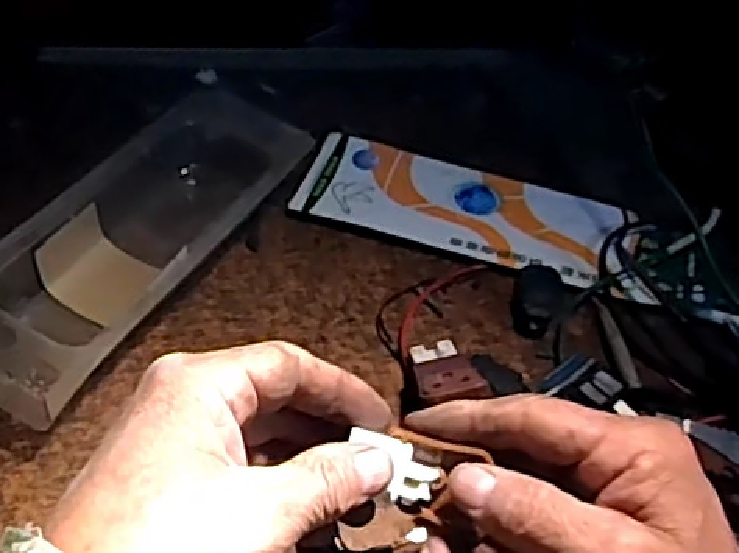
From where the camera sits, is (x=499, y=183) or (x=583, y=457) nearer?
(x=583, y=457)

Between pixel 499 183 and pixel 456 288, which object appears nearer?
pixel 456 288

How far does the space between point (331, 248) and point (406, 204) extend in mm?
63

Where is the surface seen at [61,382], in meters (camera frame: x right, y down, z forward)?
(-0.142, 0.049, 0.391)

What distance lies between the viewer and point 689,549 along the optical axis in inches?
11.07

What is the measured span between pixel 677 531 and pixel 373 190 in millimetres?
319

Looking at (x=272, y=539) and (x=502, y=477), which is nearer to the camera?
(x=272, y=539)

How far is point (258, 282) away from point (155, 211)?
3.10 inches

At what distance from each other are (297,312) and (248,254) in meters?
0.05

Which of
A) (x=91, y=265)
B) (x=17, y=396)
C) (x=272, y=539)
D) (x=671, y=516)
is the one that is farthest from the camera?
(x=91, y=265)

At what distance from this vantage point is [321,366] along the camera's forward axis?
1.014 ft

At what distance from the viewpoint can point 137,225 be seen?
50.1 centimetres

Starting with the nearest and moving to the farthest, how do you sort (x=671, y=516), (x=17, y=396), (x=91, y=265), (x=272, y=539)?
(x=272, y=539), (x=671, y=516), (x=17, y=396), (x=91, y=265)

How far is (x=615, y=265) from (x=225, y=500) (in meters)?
0.34

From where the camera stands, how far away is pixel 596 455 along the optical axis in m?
0.30

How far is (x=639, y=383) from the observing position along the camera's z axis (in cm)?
45.3

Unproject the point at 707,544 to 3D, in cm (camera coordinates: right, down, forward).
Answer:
(10.7, 8.5, 28.4)

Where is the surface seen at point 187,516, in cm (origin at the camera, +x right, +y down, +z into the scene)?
(-5.2, 6.9, 24.3)

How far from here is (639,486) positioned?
293 millimetres

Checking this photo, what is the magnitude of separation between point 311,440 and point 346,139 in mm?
305

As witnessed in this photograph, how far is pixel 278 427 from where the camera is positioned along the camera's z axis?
0.32m

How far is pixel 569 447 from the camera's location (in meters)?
0.31

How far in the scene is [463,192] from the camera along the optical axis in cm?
56.5
